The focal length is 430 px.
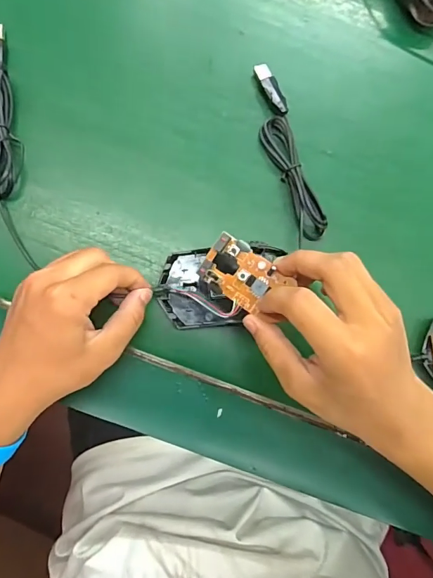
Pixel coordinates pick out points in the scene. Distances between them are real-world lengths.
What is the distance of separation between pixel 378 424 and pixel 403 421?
0.01 m

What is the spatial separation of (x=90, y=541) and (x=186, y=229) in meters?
0.33

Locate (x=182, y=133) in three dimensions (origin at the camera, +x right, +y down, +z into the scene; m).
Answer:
(-0.028, -0.128, 0.353)

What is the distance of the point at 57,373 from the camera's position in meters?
0.27

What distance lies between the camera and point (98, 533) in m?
0.43

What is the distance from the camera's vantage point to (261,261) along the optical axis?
0.938 ft

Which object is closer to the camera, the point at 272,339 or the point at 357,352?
the point at 357,352

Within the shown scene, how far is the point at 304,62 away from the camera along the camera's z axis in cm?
36.4

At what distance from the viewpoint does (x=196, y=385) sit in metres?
0.34

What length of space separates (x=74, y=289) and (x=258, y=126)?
20.6 centimetres

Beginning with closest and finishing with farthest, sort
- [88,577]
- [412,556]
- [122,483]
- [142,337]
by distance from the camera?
1. [142,337]
2. [88,577]
3. [122,483]
4. [412,556]

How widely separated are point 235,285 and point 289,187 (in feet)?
0.37

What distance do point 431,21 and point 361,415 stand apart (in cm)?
33.7

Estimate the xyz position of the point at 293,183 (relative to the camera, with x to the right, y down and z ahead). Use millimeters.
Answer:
(63, -86, 348)

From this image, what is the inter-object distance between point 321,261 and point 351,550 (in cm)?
33.2

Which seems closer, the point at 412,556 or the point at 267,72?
the point at 267,72

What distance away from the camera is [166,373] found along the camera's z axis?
1.097 feet

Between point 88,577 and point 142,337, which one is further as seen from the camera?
point 88,577

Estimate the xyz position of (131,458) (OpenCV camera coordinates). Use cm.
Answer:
(-9.1, 18.2, 45.6)

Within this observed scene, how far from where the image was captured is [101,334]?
0.29m

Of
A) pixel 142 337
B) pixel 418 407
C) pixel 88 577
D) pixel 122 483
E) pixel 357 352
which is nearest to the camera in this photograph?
pixel 357 352

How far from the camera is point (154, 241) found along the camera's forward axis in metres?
0.35

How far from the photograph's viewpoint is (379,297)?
0.25 meters
